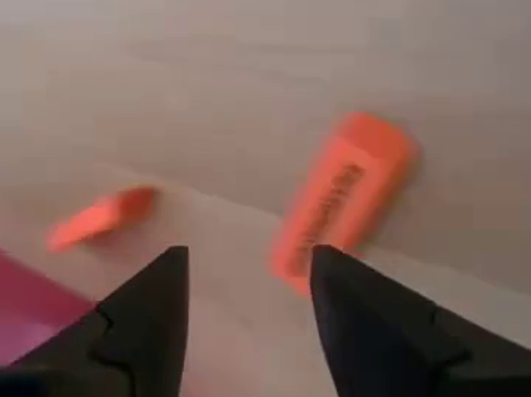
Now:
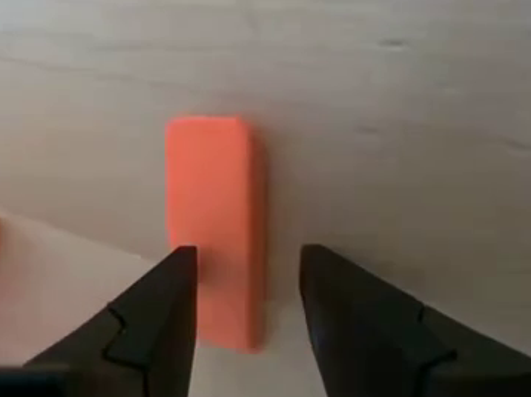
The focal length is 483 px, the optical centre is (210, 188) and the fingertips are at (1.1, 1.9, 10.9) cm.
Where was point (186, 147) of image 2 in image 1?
[344, 148]
